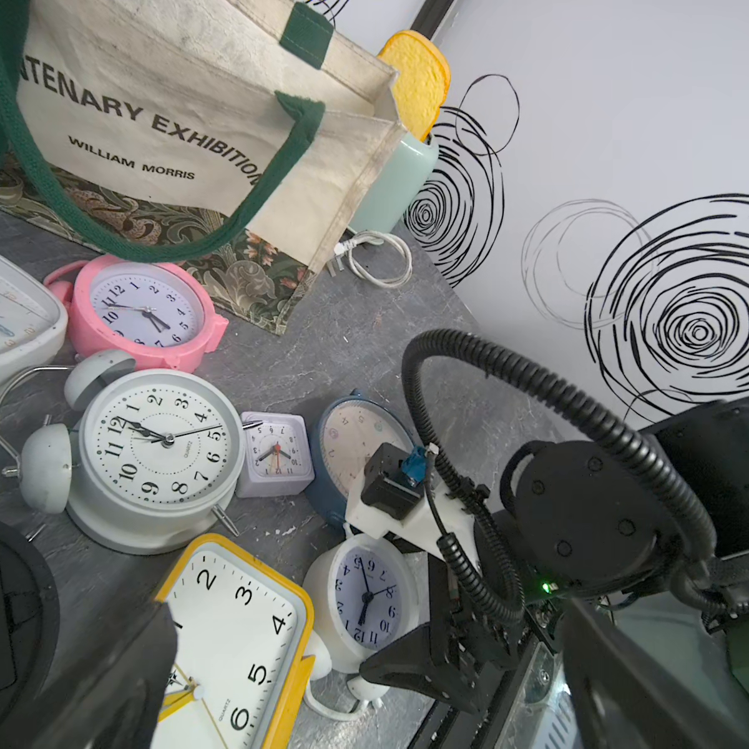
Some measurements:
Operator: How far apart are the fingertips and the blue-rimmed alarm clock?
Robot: 32.2 cm in a straight line.
